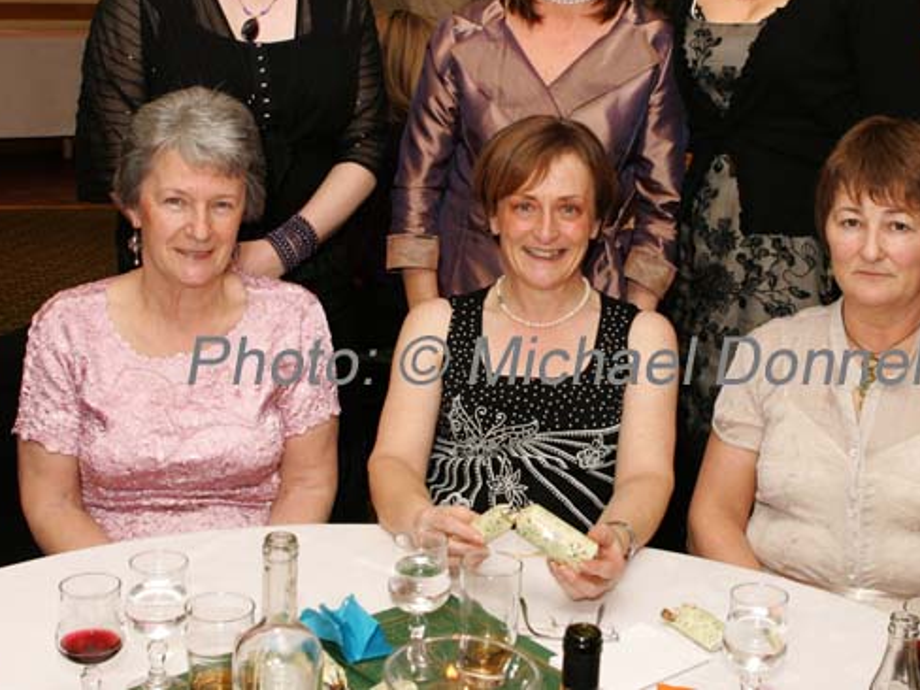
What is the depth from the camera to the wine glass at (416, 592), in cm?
187.3
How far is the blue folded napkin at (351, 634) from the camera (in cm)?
182.5
